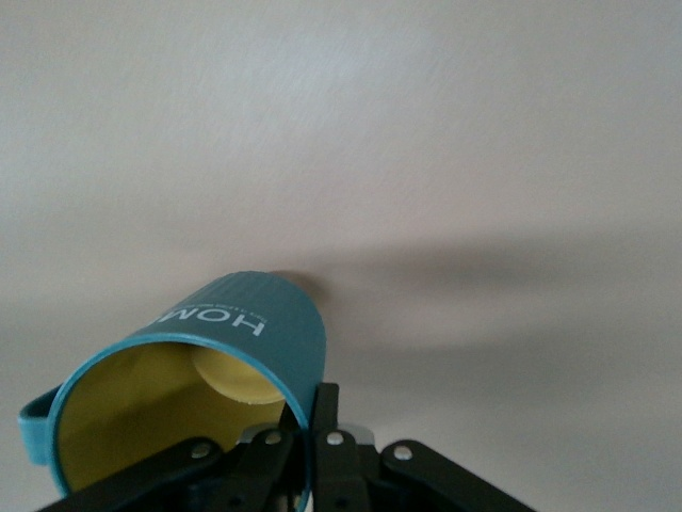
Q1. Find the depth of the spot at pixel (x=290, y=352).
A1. about 13.4 centimeters

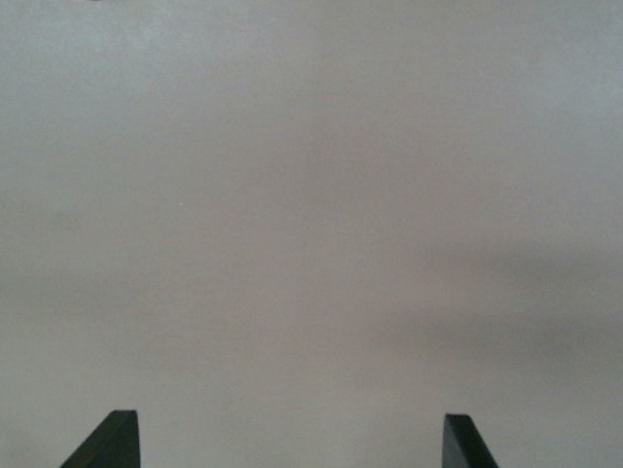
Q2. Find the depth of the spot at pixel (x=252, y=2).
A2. about 52.6 centimeters

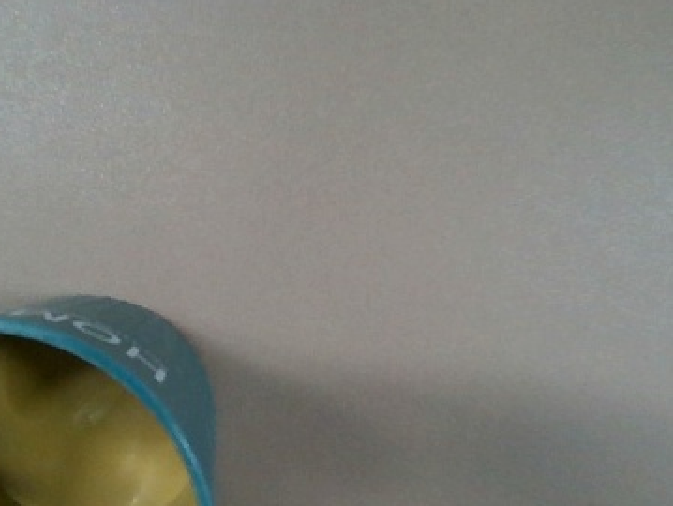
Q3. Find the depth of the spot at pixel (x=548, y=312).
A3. about 23.5 centimeters

